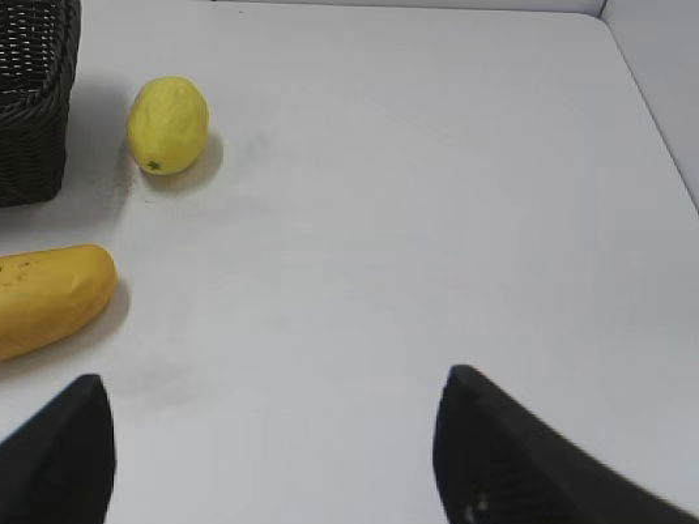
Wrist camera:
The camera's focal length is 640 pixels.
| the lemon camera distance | 46.3 cm |
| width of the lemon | 5.9 cm |
